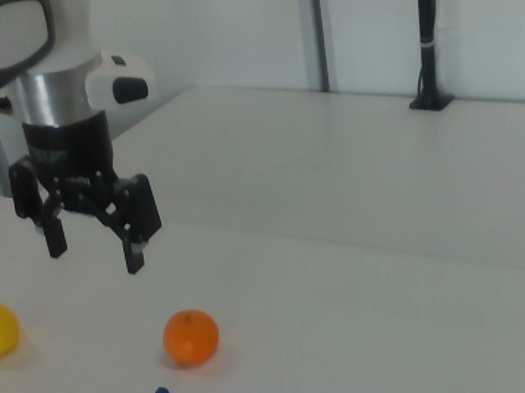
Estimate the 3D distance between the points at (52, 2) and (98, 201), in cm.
19.6
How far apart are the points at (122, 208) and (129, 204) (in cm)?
3.5
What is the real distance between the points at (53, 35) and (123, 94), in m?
0.088
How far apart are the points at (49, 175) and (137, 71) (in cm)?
12.5
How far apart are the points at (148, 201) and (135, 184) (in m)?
0.026
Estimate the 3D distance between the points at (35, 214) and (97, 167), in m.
0.116
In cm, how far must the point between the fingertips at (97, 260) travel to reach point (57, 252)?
4.4
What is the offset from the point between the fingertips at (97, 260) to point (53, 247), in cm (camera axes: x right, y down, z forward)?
-4.5, -1.3, 0.0
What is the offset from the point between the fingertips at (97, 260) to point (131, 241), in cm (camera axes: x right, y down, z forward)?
4.4, -1.7, -5.0
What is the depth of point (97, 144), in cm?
81.3
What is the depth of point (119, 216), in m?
0.857
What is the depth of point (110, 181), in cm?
83.9
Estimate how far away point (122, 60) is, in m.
0.811
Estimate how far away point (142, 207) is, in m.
0.839
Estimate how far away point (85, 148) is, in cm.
80.4
